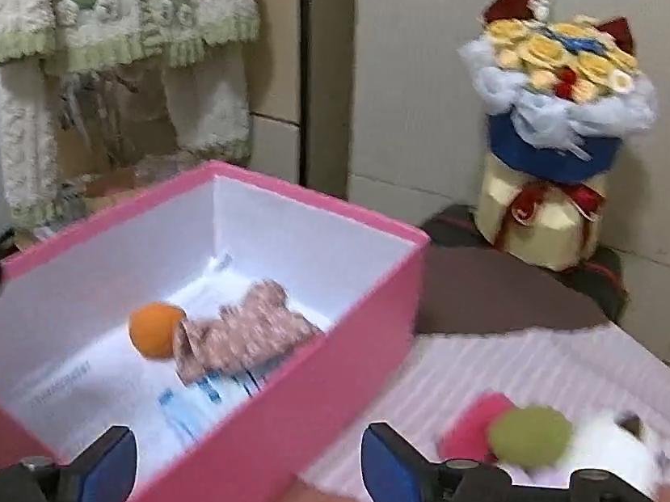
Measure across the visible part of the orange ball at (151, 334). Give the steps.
Actual size ≈ 4.4 cm
Endpoints: (144, 357), (162, 302)
Apparent size = √((162 − 144)² + (357 − 302)²) = 58 px
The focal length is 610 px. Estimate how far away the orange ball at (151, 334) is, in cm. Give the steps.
Distance from the camera = focal length × actual size / apparent size = 610 × 4.4 / 58 = 46.3 cm
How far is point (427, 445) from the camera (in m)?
0.389
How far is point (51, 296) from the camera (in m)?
0.420
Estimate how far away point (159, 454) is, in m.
0.383
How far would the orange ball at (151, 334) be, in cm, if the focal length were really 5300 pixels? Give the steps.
Distance from the camera = focal length × actual size / apparent size = 5300 × 4.4 / 58 = 402.1 cm
